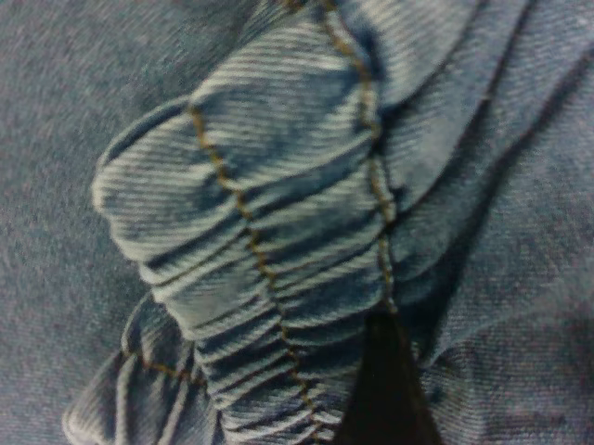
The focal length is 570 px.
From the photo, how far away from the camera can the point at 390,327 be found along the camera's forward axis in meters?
0.117

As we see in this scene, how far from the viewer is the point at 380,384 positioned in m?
0.096

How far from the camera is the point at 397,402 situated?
0.090m

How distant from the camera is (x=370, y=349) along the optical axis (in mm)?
109

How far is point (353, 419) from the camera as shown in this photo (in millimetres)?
85

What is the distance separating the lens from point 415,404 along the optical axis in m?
0.090

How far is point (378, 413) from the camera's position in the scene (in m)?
0.087
